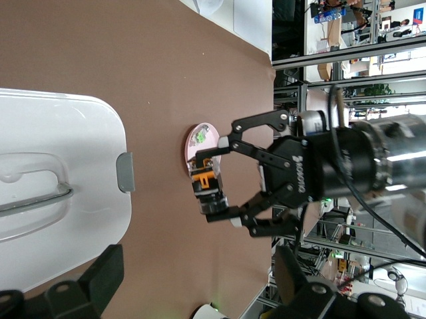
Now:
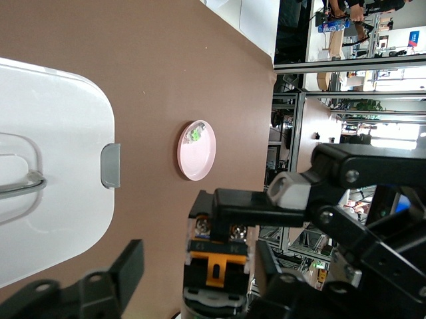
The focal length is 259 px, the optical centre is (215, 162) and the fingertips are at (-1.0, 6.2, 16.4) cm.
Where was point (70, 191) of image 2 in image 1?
[93, 197]
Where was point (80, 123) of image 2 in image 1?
[96, 138]
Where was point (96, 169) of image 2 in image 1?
[113, 176]
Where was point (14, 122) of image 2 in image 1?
[44, 142]
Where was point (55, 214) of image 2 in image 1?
[82, 218]
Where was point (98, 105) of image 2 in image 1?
[109, 120]
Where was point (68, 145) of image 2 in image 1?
[88, 158]
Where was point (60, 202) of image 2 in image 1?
[85, 207]
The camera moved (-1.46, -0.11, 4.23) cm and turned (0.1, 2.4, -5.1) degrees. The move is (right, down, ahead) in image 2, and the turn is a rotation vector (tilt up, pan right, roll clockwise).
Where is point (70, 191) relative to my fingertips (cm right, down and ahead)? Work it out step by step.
Match in image 1: (93, 197)
Lens distortion: small
Corrected for the turn = (93, 197) rotated by (-0.1, -2.4, 5.1) degrees = (77, 186)
Parallax in x = 77 - 70 = 7 px, too small to triangulate
Depth ≈ 32.1 cm
Right of the camera = (x - centre x) · depth / focal length = (70 - 215) · 32.1 / 259 = -18.0 cm
Down from the camera = (y - centre y) · depth / focal length = (191 - 162) · 32.1 / 259 = 3.6 cm
From the fingertips = (right, down, depth) - fingertips = (-18.0, 3.6, 32.1) - (-1.0, 6.2, 16.4) = (-17.0, -2.6, 15.7) cm
Would closing now pinch that exact spot? no
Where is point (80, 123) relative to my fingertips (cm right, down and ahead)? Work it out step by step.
Match in image 1: (96, 138)
Lens distortion: small
Corrected for the turn = (96, 138) rotated by (-0.1, -2.4, 5.1) degrees = (85, 127)
Parallax in x = 85 - 80 = 5 px, too small to triangulate
Depth ≈ 32.0 cm
Right of the camera = (x - centre x) · depth / focal length = (80 - 215) · 32.0 / 259 = -16.7 cm
Down from the camera = (y - centre y) · depth / focal length = (123 - 162) · 32.0 / 259 = -4.8 cm
From the fingertips = (right, down, depth) - fingertips = (-16.7, -4.8, 32.0) - (-1.0, 6.2, 16.4) = (-15.7, -11.0, 15.6) cm
Would closing now pinch that exact spot? no
